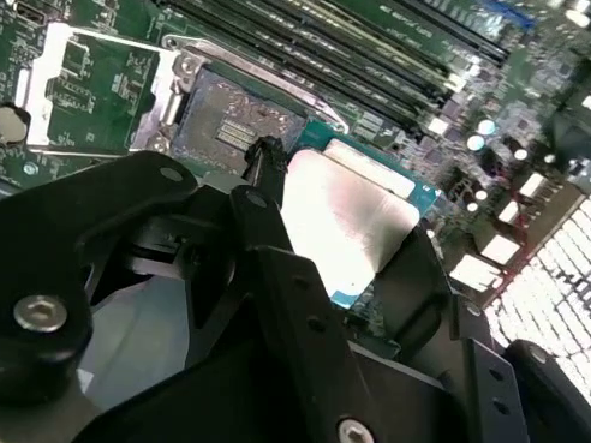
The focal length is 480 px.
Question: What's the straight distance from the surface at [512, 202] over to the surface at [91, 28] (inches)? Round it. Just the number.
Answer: 9

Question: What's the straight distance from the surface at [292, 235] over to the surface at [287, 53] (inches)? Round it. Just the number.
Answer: 5

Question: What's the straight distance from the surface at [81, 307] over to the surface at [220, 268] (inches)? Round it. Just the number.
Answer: 2

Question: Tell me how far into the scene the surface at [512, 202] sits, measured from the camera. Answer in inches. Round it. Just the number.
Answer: 10

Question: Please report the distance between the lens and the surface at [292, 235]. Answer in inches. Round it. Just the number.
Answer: 6

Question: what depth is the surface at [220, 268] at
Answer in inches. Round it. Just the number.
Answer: 4

